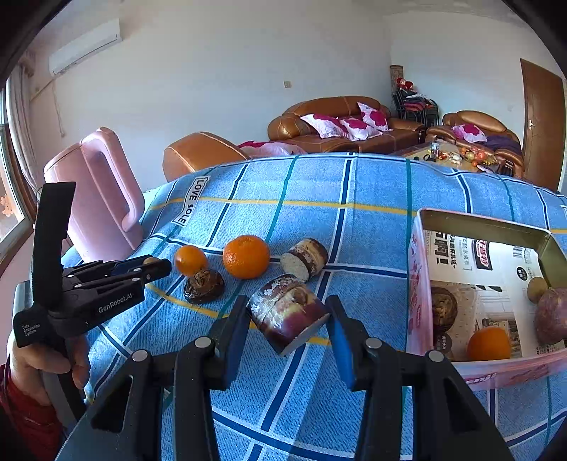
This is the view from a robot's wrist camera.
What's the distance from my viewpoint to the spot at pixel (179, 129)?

about 5.7 ft

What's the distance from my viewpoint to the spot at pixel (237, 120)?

about 6.6 ft

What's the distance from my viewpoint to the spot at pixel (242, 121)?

about 6.7 ft

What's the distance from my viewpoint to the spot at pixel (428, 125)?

about 8.4 ft

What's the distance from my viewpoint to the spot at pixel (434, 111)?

about 8.2 ft

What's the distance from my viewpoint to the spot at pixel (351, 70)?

about 7.8 ft

